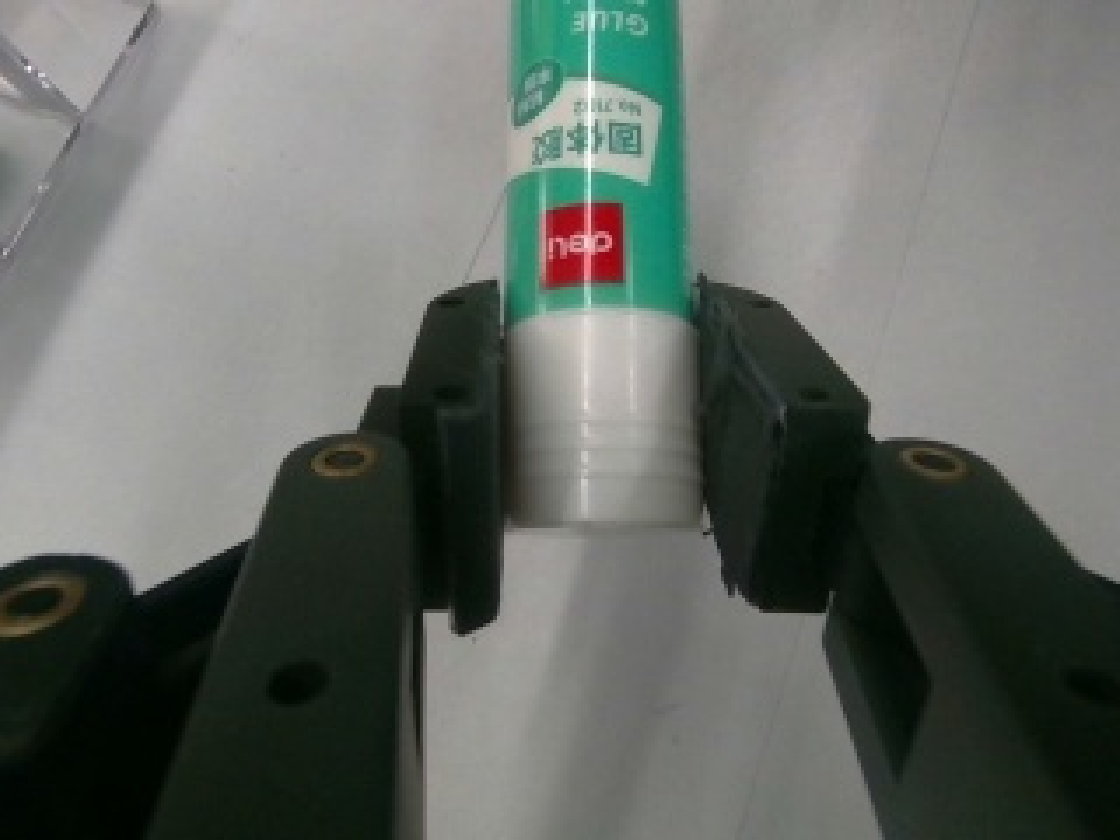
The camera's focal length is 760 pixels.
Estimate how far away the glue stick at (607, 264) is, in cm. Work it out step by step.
Physical size ≈ 2.1 cm
Edges: (509, 264), (687, 264)
Apparent size = 687 − 509 = 178 px
Distance from the camera = focal length × physical size ÷ apparent size = 760 × 2.1 ÷ 178 = 9.0 cm
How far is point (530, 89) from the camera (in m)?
0.092
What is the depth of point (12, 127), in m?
0.200
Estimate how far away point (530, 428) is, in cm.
8.2
